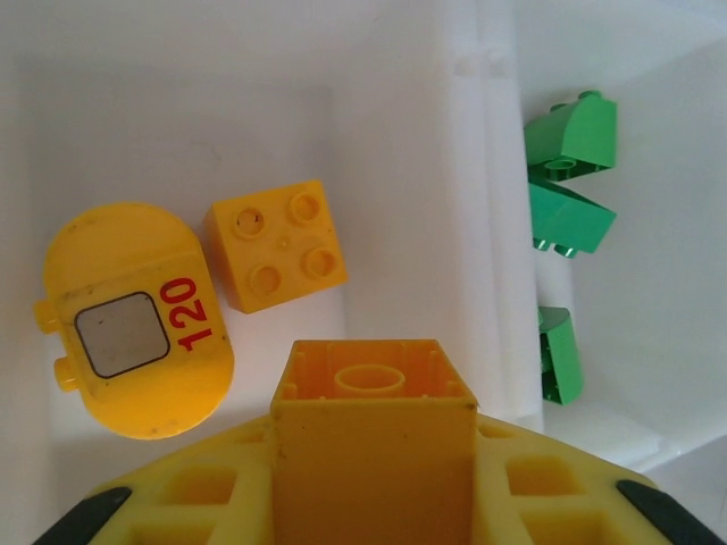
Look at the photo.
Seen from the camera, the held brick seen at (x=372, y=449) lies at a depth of 6.5 cm.
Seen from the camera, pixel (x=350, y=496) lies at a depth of 6.5 cm.
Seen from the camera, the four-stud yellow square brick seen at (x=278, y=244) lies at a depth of 12.5 cm.
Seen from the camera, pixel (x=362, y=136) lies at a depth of 14.5 cm.
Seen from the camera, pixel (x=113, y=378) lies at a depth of 11.2 cm.
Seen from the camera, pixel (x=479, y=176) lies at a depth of 10.7 cm.
